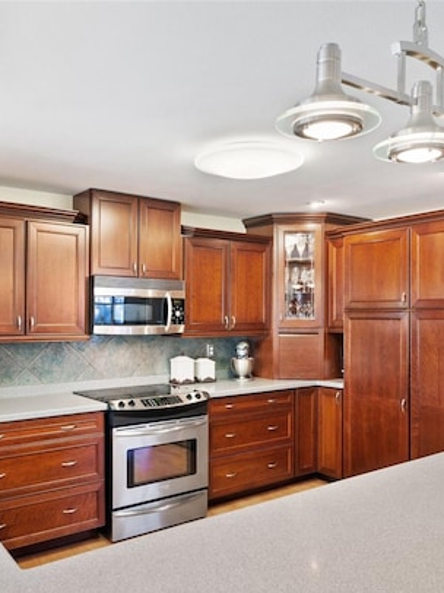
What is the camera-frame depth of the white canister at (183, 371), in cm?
440.6
